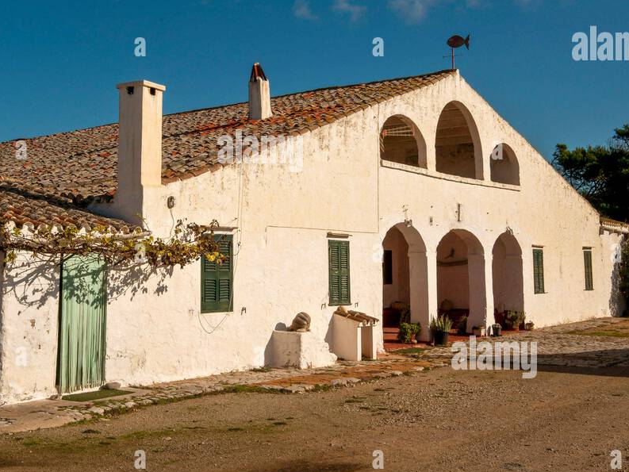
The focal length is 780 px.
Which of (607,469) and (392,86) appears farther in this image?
(392,86)

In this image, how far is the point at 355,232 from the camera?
15629 millimetres

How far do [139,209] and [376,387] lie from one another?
4.51 meters

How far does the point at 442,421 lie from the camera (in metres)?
9.35

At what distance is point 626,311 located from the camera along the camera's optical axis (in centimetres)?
2789

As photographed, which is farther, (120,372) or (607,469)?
(120,372)

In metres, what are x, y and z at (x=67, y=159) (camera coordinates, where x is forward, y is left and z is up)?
(17.42, 5.65, 1.76)

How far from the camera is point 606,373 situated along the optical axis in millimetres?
13767

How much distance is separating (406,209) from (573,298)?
31.8 feet

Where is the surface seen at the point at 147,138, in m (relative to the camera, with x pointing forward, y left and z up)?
(11.31, 2.46, 1.44)

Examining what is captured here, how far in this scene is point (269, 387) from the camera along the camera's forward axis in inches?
461

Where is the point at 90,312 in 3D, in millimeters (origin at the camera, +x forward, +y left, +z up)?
(10629, 3096, -1051)

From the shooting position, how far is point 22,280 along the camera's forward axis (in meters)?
9.74

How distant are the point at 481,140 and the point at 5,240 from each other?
13.8 metres

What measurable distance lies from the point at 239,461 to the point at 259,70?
1112 cm

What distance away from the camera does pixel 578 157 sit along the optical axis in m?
34.7

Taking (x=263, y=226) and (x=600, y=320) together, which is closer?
(x=263, y=226)

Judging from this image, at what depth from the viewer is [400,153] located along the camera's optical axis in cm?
2272

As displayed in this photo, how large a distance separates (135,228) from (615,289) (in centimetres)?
2072

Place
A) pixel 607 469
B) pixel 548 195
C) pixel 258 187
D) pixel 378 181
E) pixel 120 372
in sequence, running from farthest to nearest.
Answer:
pixel 548 195, pixel 378 181, pixel 258 187, pixel 120 372, pixel 607 469

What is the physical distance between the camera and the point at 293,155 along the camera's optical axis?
1404cm

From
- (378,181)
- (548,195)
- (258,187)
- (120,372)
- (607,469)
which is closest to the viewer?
(607,469)

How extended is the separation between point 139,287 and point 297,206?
3842 millimetres
